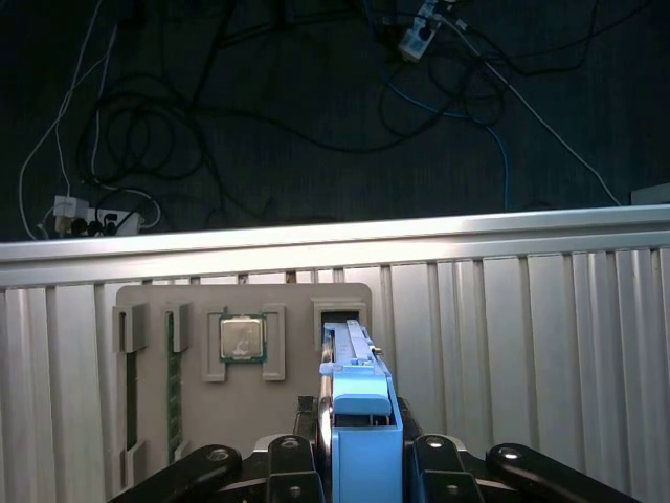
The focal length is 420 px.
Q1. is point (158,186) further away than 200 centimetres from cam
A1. No

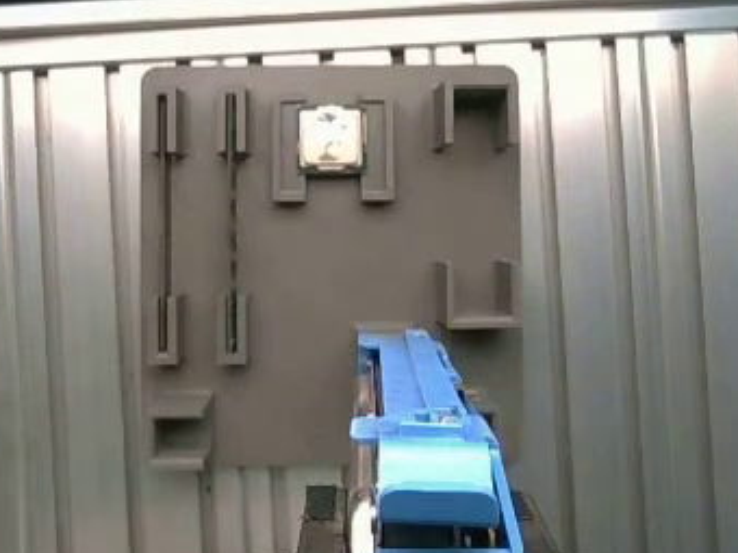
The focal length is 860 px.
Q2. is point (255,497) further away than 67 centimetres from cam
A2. No

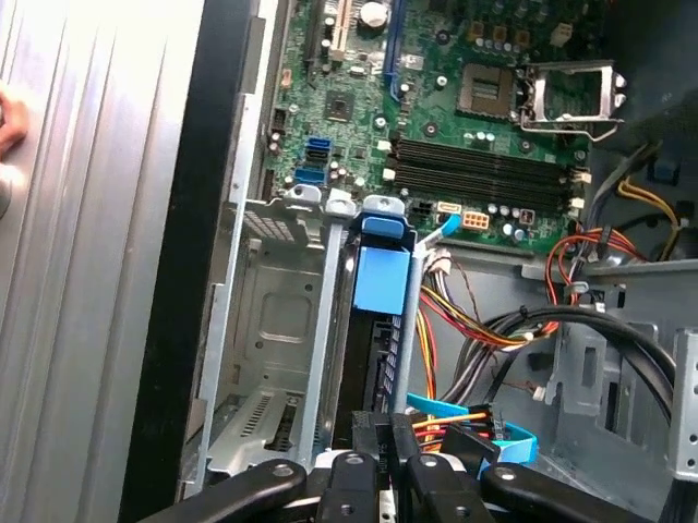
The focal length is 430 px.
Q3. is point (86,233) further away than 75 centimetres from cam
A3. No

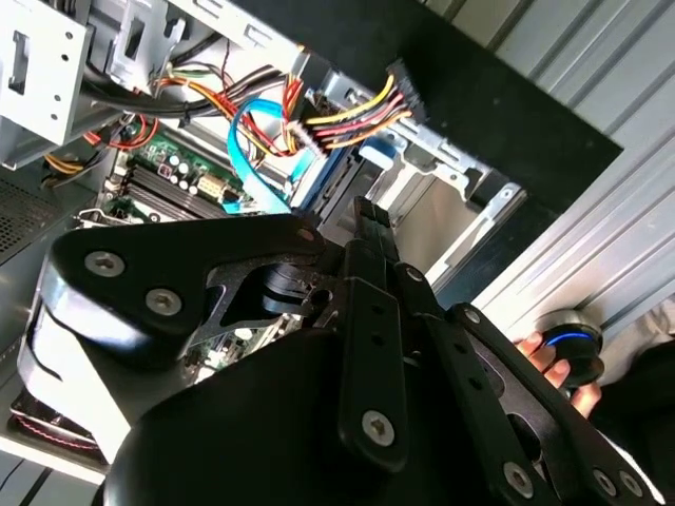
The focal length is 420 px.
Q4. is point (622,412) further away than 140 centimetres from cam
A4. No

